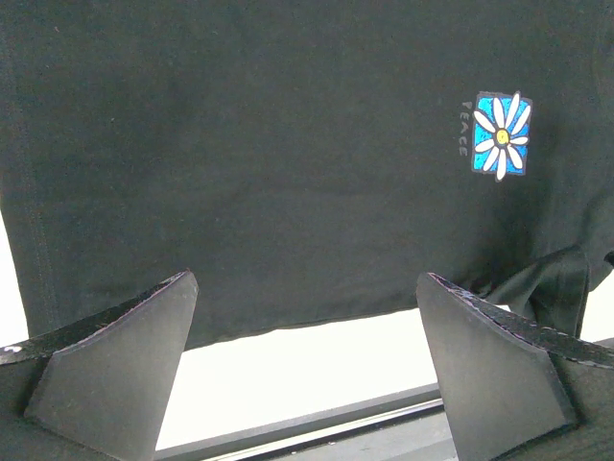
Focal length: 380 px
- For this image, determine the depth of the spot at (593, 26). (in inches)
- It's roughly 14.8 inches from the lens.
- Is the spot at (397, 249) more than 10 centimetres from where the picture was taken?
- yes
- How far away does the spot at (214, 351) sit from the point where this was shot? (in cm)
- Somewhere near 31.3 centimetres.
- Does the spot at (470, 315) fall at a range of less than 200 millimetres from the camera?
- yes
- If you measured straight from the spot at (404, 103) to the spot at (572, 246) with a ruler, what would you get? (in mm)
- Estimated: 267 millimetres.
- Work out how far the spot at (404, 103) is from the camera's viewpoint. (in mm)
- The camera is 323 millimetres from the spot at (404, 103).
